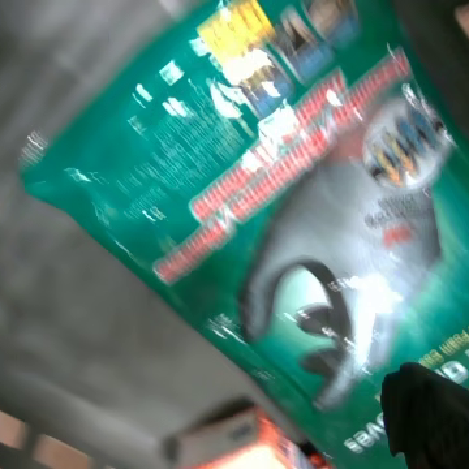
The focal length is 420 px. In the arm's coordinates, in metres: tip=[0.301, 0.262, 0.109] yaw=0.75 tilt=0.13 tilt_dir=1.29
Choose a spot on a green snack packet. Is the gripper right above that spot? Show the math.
Green snack packet: pixel (296, 220)
Where the gripper would land: (167, 242)
Error right in the picture ≈ 0.052 m
Error up in the picture ≈ 0.009 m
Picture right, in the arm's axes = (cos(yaw), sin(yaw)) = (cos(0.75), sin(0.75)) = (0.732, 0.682)
Picture up, in the arm's axes = (-sin(yaw), cos(yaw)) = (-0.682, 0.732)
Move = error right × picture right + error up × picture up = 0.052 × (0.732, 0.682) + 0.009 × (-0.682, 0.732) = (0.032, 0.042) m
Target = tip + move = (0.301, 0.262) + (0.032, 0.042) = (0.333, 0.304) m
Distance to move = √(0.032² + 0.042²) = 0.053 m
Lined up (within 0.02 m)? 0.053 ≥ 0.02, so no
